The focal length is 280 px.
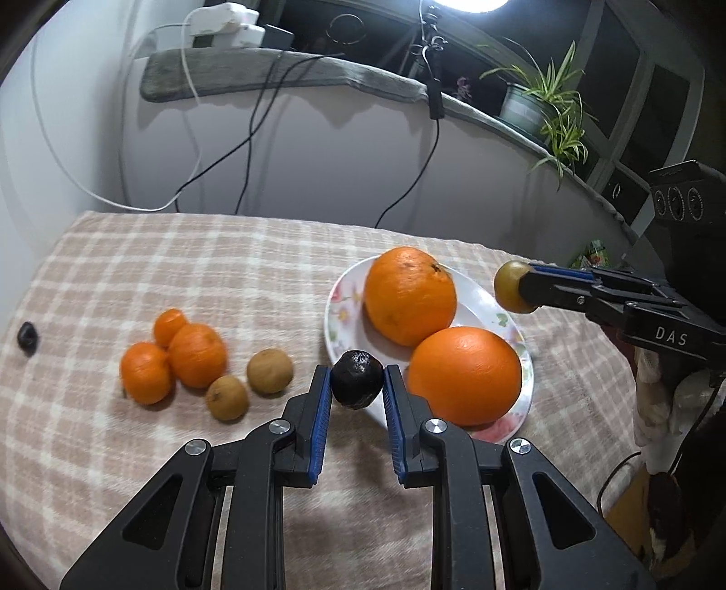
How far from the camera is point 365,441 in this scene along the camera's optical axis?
160 millimetres

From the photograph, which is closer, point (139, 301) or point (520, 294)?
point (520, 294)

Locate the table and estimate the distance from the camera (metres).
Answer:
(182, 254), 0.222 metres

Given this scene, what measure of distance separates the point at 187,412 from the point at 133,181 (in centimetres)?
43.2

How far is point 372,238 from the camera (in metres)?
0.324

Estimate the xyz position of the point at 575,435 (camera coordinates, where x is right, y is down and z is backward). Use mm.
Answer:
(221, 136, -196)

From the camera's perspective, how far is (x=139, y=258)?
20.1 cm

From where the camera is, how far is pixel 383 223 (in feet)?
1.696

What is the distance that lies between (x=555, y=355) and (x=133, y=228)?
506mm

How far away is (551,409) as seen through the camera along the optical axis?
0.214 metres

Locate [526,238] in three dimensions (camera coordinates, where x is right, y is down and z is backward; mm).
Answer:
(436, -164, -617)

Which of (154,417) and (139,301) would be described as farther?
(139,301)

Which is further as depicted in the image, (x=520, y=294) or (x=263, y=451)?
(x=520, y=294)

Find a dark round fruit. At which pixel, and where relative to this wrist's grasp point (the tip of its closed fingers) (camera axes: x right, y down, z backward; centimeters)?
(356, 379), offset (0.0, -0.4, 2.1)

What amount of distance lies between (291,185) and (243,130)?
0.124m

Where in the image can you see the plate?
(338,313)

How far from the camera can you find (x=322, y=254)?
0.908 feet

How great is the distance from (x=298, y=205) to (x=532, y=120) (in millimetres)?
531

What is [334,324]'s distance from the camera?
181 mm

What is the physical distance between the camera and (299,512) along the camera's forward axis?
11.8cm
